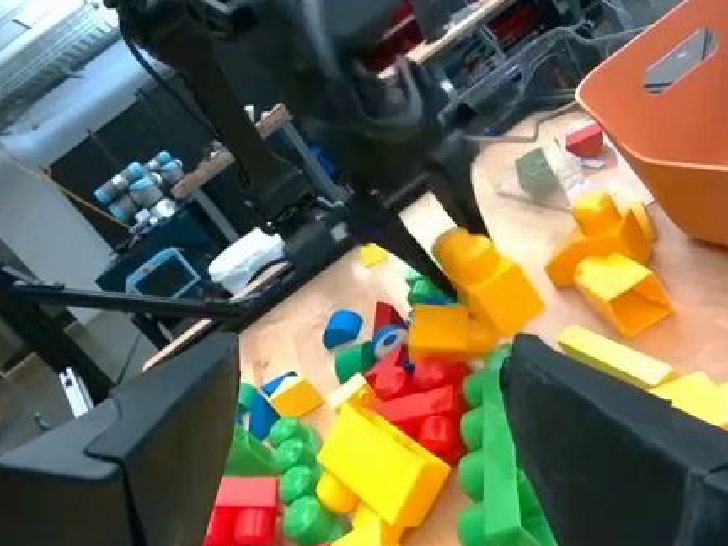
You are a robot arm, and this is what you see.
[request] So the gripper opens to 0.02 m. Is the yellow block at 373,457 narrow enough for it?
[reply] no
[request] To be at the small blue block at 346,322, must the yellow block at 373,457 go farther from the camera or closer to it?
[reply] farther
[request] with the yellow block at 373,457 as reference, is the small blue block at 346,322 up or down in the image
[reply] up
